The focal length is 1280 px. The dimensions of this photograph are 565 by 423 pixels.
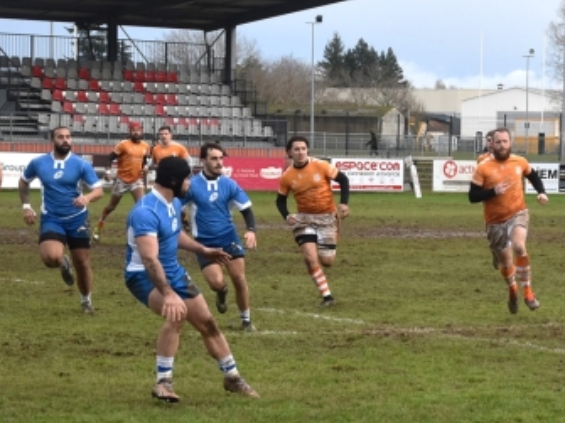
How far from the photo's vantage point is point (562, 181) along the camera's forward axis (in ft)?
159

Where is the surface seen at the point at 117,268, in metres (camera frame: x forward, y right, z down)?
(21.59, -2.77, 0.96)

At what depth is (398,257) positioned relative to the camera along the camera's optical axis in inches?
937

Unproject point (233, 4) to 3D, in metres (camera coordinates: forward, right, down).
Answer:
(51.72, -1.96, -8.34)

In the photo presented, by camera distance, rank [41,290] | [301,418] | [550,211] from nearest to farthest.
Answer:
[301,418], [41,290], [550,211]

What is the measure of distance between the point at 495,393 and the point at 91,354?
414 centimetres

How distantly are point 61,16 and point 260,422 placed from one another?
46.9 metres

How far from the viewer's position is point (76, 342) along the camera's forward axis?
527 inches

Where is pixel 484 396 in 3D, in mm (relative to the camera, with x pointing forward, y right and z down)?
(10485, 1664, 1526)

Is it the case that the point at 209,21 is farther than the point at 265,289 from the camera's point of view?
Yes

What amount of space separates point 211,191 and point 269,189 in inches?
1259

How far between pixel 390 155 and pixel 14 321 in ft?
134

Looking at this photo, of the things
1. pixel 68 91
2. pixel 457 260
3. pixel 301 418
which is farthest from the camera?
pixel 68 91

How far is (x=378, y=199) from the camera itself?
4313cm

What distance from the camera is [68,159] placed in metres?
16.2

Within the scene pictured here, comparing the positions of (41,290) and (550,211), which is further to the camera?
(550,211)

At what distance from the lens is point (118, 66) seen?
5460 centimetres

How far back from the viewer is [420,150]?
5577cm

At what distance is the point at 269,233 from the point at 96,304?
41.3ft

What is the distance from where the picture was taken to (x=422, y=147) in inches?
2198

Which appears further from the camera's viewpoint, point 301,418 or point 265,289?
point 265,289

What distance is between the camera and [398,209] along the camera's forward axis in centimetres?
3787

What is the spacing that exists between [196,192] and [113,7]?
40165 mm
